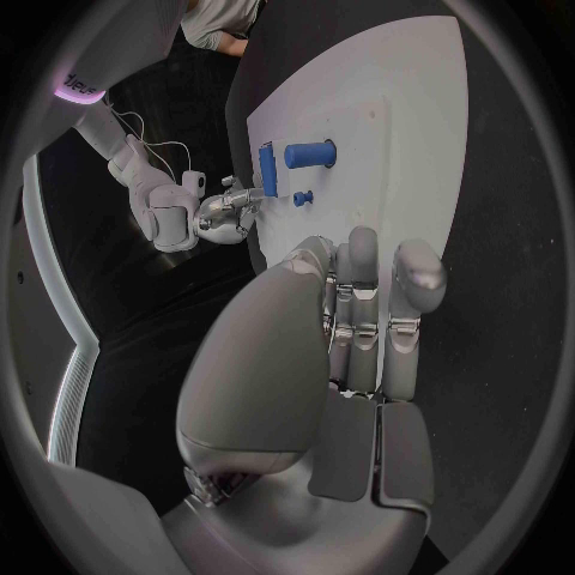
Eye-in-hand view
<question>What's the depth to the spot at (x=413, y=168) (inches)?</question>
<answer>2.8 inches.</answer>
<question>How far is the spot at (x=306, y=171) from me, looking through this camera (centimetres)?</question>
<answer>16.0 centimetres.</answer>
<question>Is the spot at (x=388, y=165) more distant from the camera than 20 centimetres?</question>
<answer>No.</answer>
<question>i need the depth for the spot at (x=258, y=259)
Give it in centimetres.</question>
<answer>60.8 centimetres.</answer>
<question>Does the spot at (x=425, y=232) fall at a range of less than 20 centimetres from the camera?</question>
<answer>Yes.</answer>
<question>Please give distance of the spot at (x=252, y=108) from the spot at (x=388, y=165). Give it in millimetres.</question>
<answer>311 millimetres.</answer>
